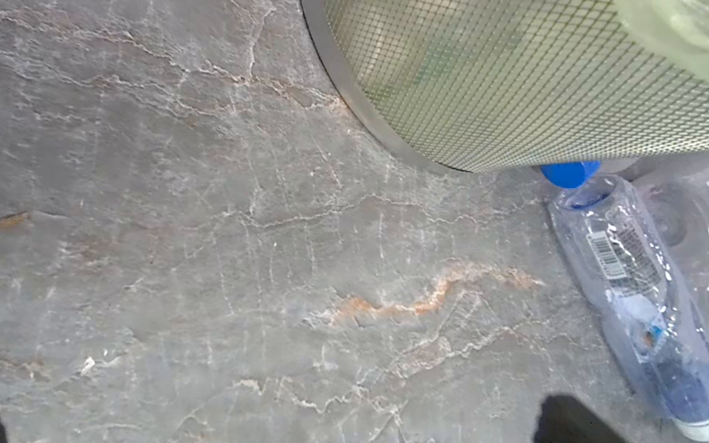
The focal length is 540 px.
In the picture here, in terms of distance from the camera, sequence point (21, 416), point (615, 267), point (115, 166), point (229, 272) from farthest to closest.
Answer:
point (615, 267)
point (229, 272)
point (115, 166)
point (21, 416)

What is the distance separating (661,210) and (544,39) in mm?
265

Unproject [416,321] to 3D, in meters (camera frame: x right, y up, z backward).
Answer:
(0.030, -0.047, -0.313)

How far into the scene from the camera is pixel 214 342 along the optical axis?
233 mm

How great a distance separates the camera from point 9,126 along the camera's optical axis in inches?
7.07

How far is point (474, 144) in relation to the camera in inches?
11.00

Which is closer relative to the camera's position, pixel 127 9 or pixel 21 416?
pixel 21 416

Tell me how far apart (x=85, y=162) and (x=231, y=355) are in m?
0.099

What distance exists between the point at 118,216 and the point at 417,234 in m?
0.171

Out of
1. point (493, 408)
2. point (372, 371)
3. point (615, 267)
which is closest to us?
point (372, 371)

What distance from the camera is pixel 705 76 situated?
15.4 centimetres

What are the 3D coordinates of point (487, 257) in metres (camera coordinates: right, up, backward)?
(0.077, -0.017, -0.358)

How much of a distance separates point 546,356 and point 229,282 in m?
0.235

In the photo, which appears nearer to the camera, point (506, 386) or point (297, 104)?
point (297, 104)

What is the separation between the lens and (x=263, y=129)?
0.254 metres

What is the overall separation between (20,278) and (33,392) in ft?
0.123

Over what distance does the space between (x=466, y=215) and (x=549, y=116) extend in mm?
118

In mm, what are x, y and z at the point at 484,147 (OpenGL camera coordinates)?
(61, 36, -279)

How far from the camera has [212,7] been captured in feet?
0.781

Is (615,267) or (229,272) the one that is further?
(615,267)

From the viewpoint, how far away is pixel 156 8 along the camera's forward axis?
8.64 inches

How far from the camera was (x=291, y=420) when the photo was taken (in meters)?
0.257

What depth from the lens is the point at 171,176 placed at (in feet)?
0.729
